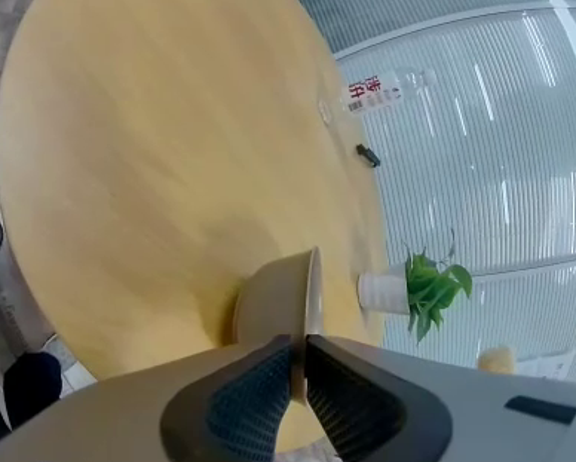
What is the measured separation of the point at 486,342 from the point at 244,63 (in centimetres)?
135.0

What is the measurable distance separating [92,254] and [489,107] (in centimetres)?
115.3

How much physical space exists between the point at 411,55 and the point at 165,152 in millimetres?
1087

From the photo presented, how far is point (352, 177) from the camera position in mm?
538

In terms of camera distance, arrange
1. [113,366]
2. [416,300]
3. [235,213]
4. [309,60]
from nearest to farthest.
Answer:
[113,366] < [235,213] < [416,300] < [309,60]

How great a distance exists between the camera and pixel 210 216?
0.168 m

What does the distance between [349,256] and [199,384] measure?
0.387 meters

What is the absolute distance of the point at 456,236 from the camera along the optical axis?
80.6cm

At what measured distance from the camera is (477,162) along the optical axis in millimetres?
703

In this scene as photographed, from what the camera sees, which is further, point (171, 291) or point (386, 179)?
point (386, 179)

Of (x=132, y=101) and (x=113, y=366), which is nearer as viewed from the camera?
(x=113, y=366)

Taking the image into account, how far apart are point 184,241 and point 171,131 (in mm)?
81

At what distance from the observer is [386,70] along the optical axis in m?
0.789

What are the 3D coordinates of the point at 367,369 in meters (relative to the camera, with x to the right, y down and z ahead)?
(0.028, 0.050, 0.070)

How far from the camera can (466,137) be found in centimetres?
70.2

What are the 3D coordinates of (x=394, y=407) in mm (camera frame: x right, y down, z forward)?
(30, 51, 51)

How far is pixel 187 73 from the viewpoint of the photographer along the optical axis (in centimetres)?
16.1

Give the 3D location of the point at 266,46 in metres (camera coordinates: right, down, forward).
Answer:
(-0.035, -0.275, 0.277)

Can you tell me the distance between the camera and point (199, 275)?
0.152 metres

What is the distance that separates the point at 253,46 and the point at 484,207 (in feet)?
3.224

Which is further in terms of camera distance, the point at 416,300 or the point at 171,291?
the point at 416,300

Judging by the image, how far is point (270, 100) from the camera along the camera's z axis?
0.874 ft

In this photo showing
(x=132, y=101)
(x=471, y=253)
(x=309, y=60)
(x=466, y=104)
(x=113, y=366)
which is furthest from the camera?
(x=471, y=253)
